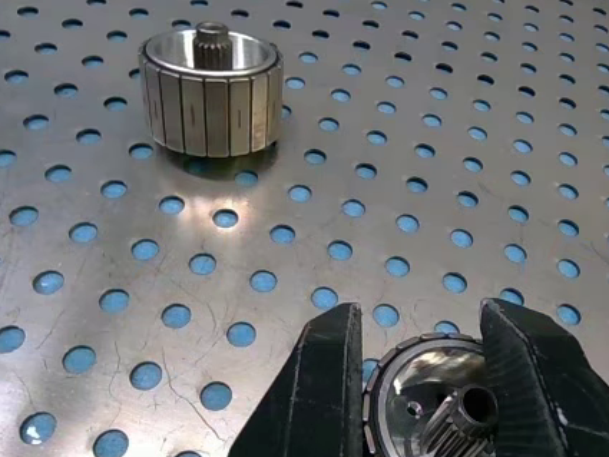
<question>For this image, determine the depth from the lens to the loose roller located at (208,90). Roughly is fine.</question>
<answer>Around 15 cm.</answer>
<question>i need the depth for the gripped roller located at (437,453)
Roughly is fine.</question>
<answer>Around 8 cm.</answer>
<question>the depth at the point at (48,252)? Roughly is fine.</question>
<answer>Around 14 cm.</answer>
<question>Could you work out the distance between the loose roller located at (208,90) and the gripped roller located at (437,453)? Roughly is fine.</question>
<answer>Around 10 cm.</answer>
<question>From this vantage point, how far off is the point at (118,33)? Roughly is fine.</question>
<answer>Around 20 cm.</answer>
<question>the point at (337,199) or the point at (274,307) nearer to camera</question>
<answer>The point at (274,307).</answer>
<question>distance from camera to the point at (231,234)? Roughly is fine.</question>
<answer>Around 15 cm.</answer>
